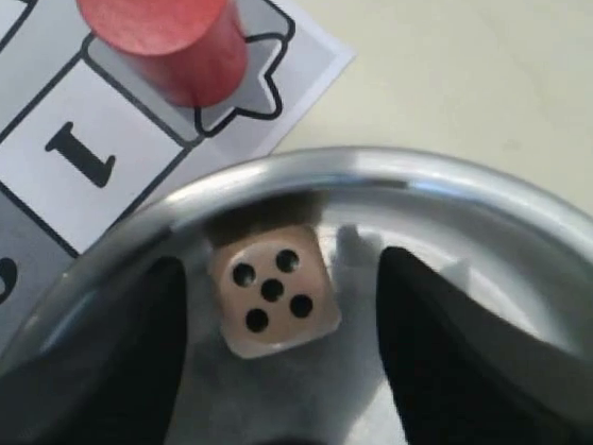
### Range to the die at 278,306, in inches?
5.1in

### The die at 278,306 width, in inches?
1.1in

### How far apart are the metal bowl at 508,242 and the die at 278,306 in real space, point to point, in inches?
2.4in

